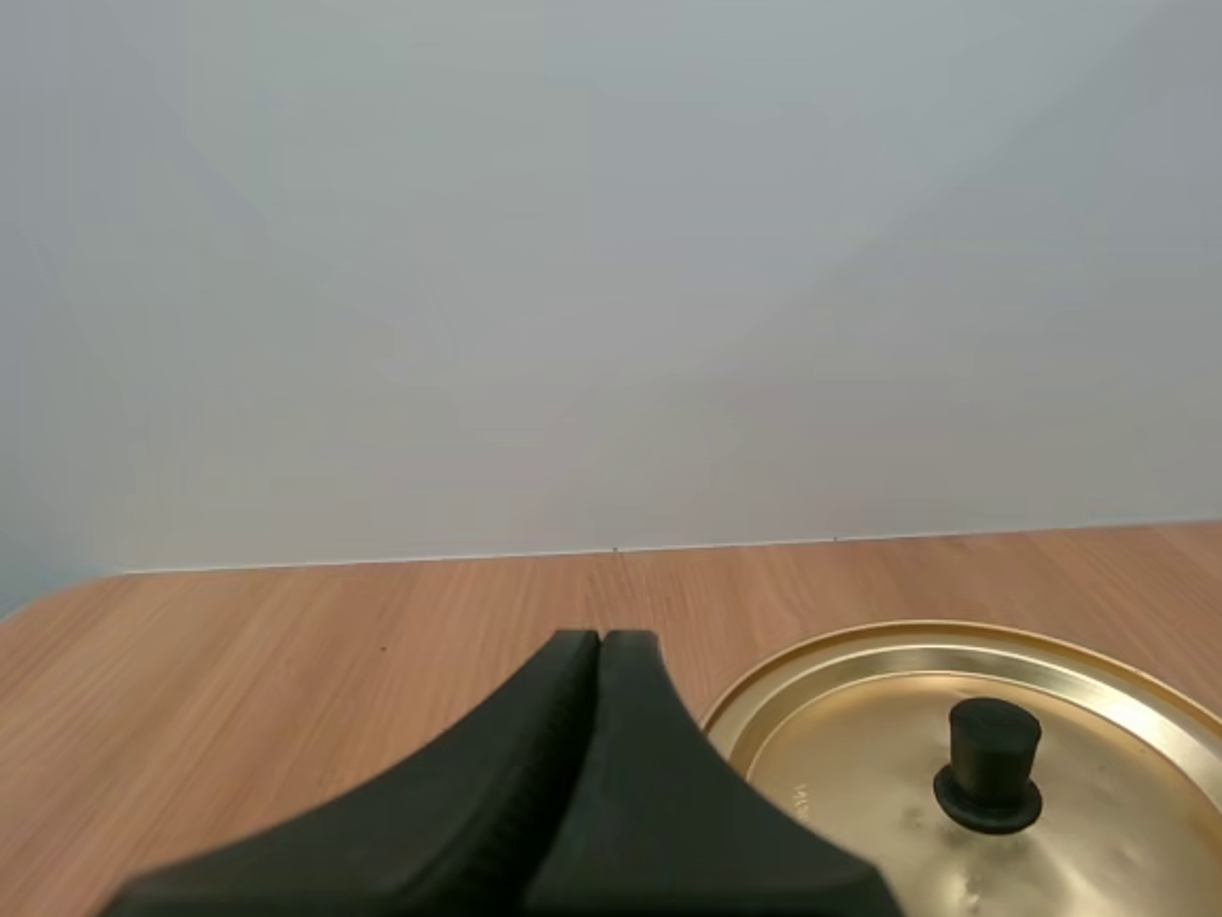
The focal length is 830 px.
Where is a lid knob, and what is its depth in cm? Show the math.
Location: (987, 794)
Edges: (987, 699), (987, 833)
Size in pixels = 833 - 699 = 134 px
Real size ≈ 3.2 cm
Distance = focal length × real size / size in pixels = 830 × 3.2 / 134 = 19.8 cm
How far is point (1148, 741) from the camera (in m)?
0.249
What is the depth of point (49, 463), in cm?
46.6
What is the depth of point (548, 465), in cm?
49.2
